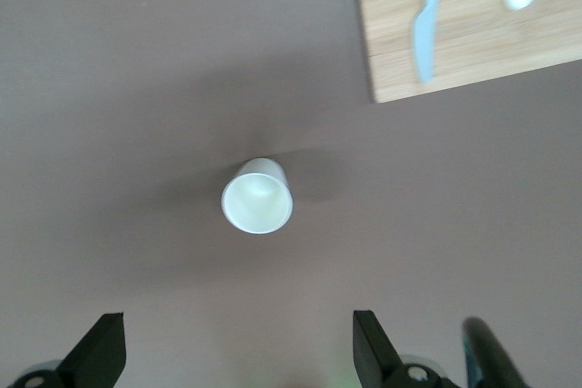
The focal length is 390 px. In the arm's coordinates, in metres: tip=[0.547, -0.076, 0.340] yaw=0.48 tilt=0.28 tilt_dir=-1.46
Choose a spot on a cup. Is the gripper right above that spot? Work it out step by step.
Cup: at (256, 199)
Where the gripper would land: (280, 123)
Offset right in the image ≈ -0.027 m
Offset up in the image ≈ -0.089 m
Image right, in the arm's axes = (cos(yaw), sin(yaw)) = (cos(0.48), sin(0.48)) = (0.887, 0.462)
Image up, in the arm's axes = (-sin(yaw), cos(yaw)) = (-0.462, 0.887)
Move = offset right × image right + offset up × image up = -0.027 × (0.887, 0.462) + (-0.089) × (-0.462, 0.887) = (0.017, -0.091) m
New position = tip + move = (0.547, -0.076) + (0.017, -0.091) = (0.564, -0.167) m
Distance to move = √(0.017² + (-0.091)²) = 0.093 m
Lined up (within 0.02 m)? 0.093 ≥ 0.02, so no
